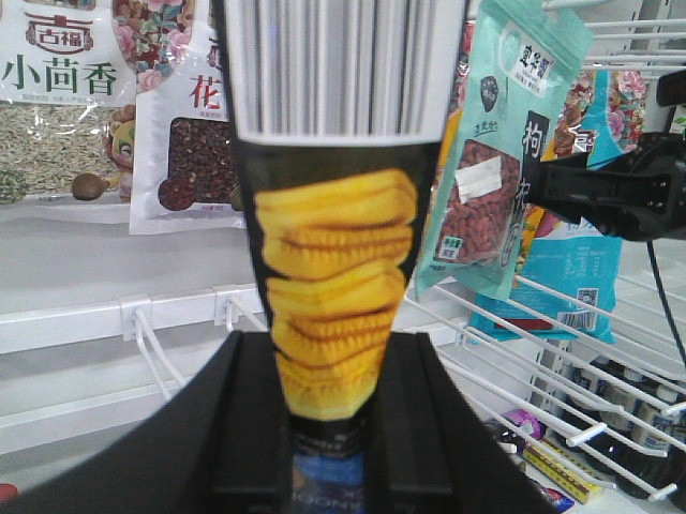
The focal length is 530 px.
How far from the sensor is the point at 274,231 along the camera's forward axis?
7.6cm

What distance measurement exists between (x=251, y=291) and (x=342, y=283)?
484 millimetres

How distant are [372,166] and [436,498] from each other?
0.150 ft

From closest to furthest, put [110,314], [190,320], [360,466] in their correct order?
[360,466], [110,314], [190,320]

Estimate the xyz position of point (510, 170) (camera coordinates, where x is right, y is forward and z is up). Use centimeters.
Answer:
(11.2, 33.0, 4.2)

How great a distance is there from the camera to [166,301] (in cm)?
50.1

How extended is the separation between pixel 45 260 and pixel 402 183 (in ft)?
1.493

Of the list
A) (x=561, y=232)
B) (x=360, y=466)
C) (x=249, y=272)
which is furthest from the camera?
(x=561, y=232)

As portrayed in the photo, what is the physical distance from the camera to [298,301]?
0.080 metres

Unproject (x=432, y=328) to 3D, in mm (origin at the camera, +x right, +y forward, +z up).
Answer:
(142, 739, -125)

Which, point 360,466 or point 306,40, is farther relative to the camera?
point 360,466

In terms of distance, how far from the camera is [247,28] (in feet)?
0.226

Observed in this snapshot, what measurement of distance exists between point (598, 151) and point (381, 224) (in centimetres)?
68.7

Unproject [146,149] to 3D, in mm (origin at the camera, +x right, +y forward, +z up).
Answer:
(-133, 385, 65)

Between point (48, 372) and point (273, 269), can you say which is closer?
point (273, 269)

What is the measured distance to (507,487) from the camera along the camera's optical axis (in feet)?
0.232

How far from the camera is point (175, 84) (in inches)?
14.86

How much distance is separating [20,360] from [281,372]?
0.463 meters

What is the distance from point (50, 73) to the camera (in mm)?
364

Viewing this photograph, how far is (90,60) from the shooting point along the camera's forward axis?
376mm

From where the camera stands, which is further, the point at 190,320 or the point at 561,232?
the point at 561,232

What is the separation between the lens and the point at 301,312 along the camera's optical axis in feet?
0.265

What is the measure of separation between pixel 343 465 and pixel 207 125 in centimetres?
33.7
